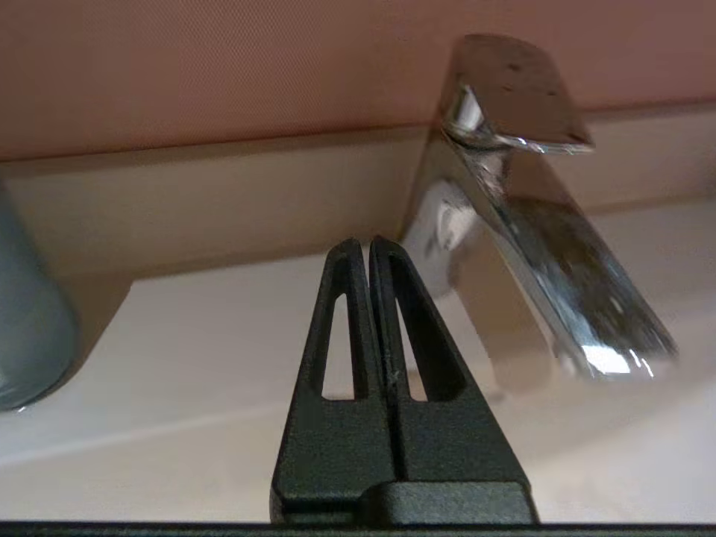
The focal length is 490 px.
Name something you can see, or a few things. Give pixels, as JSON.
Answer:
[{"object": "faucet", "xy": [514, 223]}]

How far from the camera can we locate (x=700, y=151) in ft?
1.405

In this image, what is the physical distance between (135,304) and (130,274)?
0.022 m

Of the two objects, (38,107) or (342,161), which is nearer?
(38,107)

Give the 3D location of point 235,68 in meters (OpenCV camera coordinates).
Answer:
(-0.068, -0.109, 0.259)

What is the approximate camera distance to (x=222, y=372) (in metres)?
0.295

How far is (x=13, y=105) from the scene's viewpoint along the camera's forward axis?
0.231 m

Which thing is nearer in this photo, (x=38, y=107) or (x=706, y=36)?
(x=38, y=107)

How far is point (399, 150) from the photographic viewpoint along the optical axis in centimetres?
32.0

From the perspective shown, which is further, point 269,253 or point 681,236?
point 681,236

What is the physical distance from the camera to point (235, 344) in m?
0.309

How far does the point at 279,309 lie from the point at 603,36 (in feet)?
0.925

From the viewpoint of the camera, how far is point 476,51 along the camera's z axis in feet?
0.689

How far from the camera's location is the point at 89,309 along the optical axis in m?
0.308

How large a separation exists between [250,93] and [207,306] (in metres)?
0.144

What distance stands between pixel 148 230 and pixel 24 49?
0.119 meters

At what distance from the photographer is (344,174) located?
324 millimetres

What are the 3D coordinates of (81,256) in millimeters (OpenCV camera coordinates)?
(-178, -8, 295)
